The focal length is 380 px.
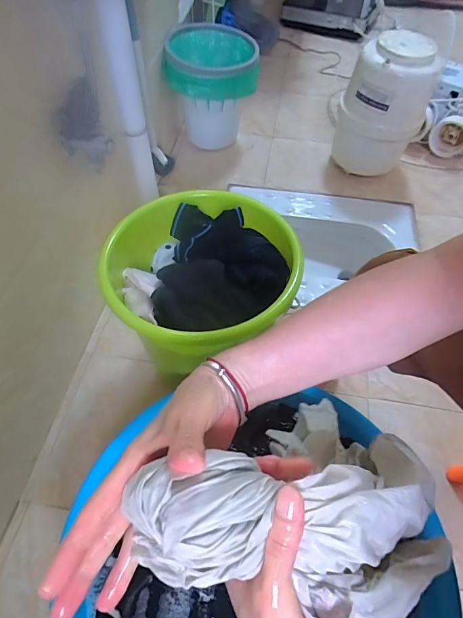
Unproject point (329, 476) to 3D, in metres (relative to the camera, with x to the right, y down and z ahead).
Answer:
(0.067, 0.115, 0.258)

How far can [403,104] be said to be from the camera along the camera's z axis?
0.977m

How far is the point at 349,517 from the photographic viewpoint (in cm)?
24.5

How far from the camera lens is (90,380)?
2.742ft

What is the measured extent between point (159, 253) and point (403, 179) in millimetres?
854

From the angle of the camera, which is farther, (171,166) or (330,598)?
(171,166)

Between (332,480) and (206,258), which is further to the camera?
(206,258)

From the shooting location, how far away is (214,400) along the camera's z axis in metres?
0.270

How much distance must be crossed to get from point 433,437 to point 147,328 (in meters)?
0.619

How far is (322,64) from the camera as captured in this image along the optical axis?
1.592 meters

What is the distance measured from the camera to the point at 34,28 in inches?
22.00

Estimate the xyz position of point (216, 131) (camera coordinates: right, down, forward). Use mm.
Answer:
(-48, -556, 1180)

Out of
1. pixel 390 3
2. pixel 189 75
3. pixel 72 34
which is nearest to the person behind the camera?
pixel 72 34

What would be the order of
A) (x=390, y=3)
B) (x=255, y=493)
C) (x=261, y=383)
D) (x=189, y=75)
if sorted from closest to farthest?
(x=255, y=493) → (x=261, y=383) → (x=189, y=75) → (x=390, y=3)

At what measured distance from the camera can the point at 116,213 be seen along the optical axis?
3.080ft

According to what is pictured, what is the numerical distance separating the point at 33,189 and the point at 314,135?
3.227ft

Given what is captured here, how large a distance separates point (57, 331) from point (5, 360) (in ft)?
0.442

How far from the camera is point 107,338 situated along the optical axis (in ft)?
2.831

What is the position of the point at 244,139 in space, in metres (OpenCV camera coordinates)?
(0.044, -0.562, 1.254)

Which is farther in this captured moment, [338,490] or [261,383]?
[261,383]

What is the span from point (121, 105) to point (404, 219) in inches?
31.35

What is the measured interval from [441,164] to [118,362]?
1.156 m

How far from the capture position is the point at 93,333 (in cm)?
85.3
